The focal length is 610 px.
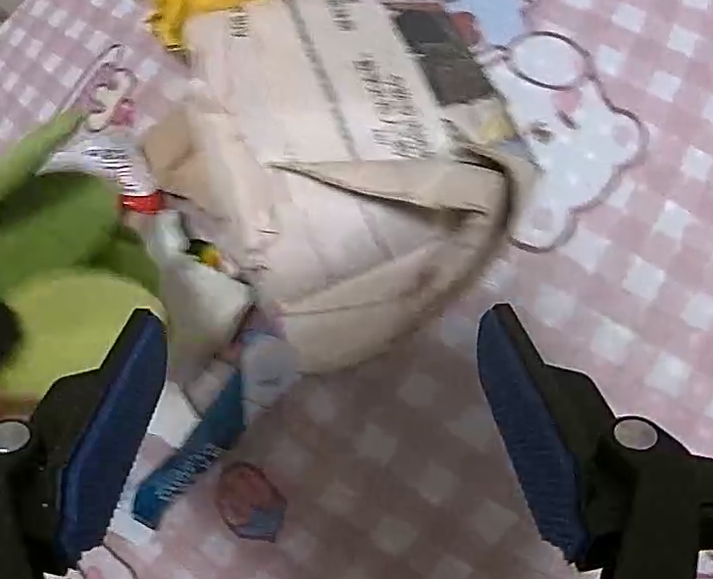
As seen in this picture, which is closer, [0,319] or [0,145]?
[0,319]

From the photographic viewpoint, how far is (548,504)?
8.3cm

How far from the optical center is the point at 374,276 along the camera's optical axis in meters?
0.204

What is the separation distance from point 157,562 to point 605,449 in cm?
20.4

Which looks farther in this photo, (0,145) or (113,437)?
(0,145)

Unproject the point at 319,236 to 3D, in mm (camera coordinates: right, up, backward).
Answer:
(-12, 18, -200)

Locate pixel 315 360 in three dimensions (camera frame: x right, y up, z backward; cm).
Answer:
(-1.4, -2.4, -20.3)

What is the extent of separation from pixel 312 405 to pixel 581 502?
152mm

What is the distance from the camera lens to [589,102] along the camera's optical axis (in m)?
0.211

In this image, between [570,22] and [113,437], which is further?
[570,22]

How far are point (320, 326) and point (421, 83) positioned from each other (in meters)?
0.094

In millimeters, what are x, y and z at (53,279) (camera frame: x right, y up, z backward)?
(-74, 0, -135)

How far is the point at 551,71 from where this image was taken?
21.7 cm

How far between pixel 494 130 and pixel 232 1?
0.116m

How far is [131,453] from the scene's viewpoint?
0.320ft

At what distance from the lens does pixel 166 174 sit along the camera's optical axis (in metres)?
0.241

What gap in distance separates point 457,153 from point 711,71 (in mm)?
114

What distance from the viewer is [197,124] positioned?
7.86 inches

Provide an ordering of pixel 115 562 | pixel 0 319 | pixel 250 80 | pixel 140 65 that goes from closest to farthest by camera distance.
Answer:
1. pixel 0 319
2. pixel 250 80
3. pixel 115 562
4. pixel 140 65

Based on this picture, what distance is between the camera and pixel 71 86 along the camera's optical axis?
28.9 centimetres

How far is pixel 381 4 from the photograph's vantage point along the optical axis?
0.729ft

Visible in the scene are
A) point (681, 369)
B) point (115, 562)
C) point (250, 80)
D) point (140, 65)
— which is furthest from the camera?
point (140, 65)

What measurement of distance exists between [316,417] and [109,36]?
0.229 metres
